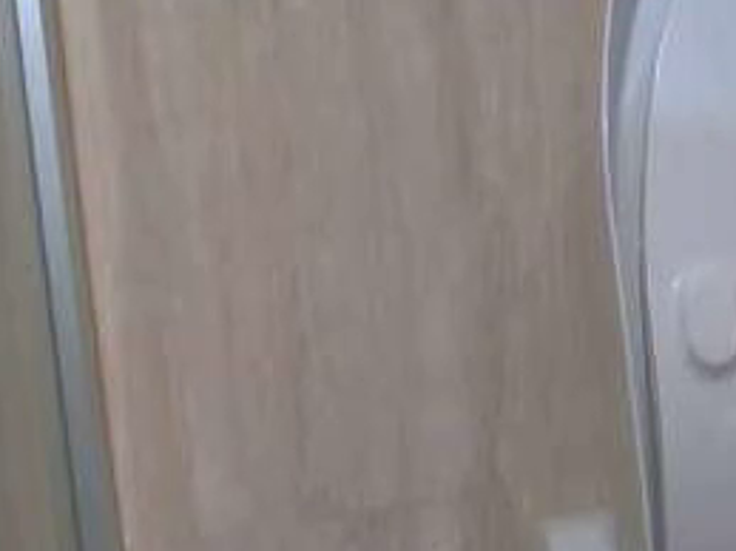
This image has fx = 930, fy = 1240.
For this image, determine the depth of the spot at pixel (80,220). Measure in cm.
88.5
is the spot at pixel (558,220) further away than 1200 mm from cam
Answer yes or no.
no
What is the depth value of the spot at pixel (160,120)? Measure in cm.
90.0
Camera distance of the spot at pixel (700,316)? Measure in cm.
52.5
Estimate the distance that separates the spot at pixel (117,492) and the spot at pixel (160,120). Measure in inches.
10.8
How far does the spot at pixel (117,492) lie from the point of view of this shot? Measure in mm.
869
